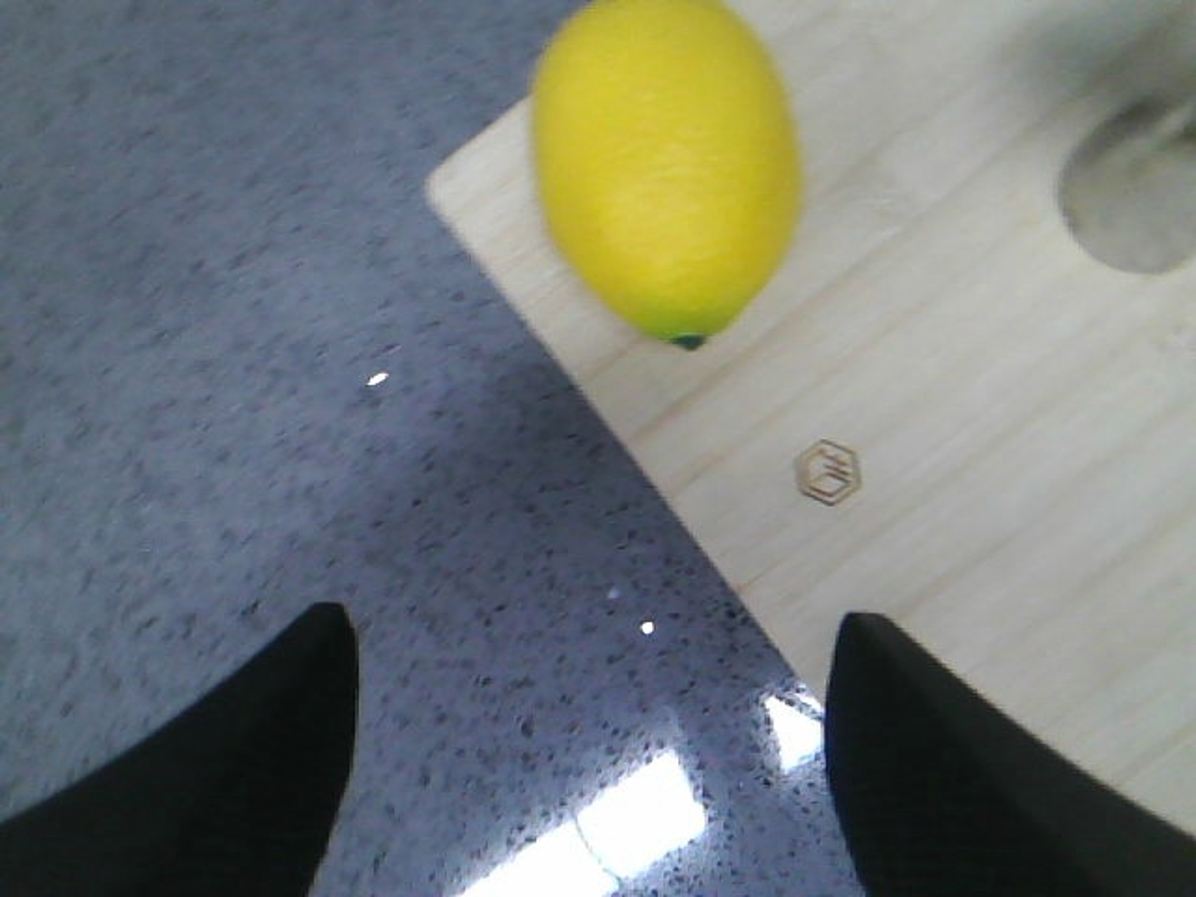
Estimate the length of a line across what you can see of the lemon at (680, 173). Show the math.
Physical span ≈ 6.2 cm
Opposite edges: (537, 173), (800, 173)
Apparent span = 800 - 537 = 263 px
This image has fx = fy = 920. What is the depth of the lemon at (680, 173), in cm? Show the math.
Depth = focal length · physical span / apparent span = 920 · 6.2 / 263 = 21.7 cm
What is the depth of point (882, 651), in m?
0.103
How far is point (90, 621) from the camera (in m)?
0.285
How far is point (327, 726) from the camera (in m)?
0.104
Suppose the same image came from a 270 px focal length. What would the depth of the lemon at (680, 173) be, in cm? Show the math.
Depth = focal length · physical span / apparent span = 270 · 6.2 / 263 = 6.4 cm
